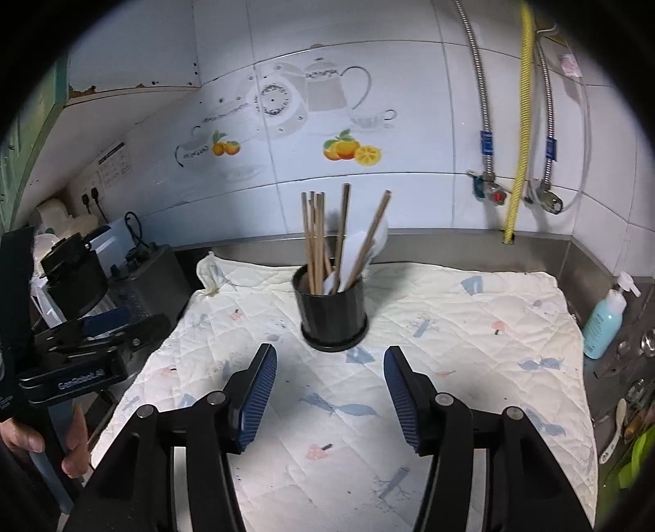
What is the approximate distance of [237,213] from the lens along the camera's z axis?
50.0cm

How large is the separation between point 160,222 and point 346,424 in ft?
2.094

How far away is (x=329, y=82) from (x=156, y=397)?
0.612 m

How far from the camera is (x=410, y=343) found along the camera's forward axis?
0.373 m

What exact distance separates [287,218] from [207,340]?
0.289m

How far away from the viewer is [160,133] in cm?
40.0

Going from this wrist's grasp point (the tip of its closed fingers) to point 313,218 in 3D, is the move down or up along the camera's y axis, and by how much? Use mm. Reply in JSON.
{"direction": "up", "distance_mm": 141}

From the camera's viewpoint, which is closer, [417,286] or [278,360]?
[278,360]

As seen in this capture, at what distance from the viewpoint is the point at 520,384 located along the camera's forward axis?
0.857 ft

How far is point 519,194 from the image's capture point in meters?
0.347

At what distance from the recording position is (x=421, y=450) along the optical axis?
63mm

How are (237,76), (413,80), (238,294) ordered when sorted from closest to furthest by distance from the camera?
(413,80) < (237,76) < (238,294)

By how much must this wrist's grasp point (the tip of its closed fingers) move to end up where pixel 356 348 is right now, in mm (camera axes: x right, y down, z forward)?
(43, 66, 255)

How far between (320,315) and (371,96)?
0.364 meters

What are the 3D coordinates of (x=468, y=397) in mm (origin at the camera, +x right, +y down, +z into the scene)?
(187, 155, 274)

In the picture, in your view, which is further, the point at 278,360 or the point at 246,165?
the point at 246,165

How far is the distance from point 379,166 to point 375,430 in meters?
0.409

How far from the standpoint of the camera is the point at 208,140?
1.339 feet

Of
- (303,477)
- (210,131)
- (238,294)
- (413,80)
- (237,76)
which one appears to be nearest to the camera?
(303,477)

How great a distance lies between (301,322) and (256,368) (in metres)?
0.312

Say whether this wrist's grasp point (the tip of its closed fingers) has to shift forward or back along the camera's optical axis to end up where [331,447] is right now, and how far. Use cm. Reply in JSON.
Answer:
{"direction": "forward", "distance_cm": 12.7}

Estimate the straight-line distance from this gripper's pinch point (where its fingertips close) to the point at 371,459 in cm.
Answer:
20.5

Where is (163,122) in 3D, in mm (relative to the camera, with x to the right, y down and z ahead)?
(-368, -357, 384)

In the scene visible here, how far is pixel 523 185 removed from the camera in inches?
13.60

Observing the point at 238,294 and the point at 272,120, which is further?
the point at 238,294

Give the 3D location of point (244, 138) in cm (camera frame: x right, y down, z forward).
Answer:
(-16.1, -27.4, 40.2)

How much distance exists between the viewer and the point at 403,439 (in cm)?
24.9
